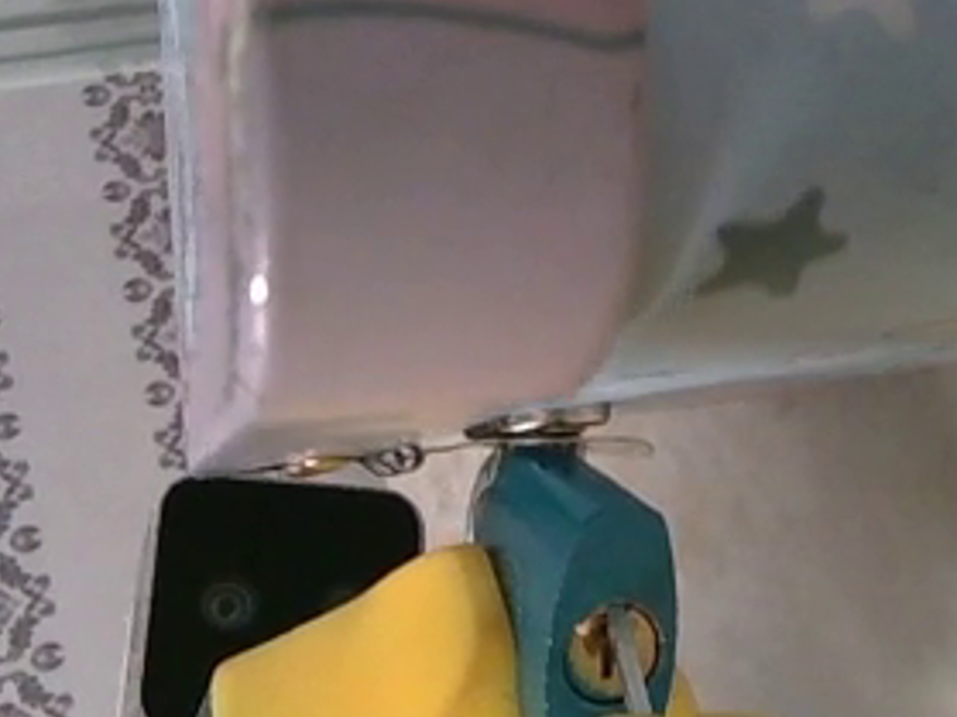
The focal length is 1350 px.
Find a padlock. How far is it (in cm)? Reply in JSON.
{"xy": [567, 547], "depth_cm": 11.8}
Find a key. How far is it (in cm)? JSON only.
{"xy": [632, 656], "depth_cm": 11.6}
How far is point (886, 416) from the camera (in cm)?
19.4
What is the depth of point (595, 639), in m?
0.116
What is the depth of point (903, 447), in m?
0.191
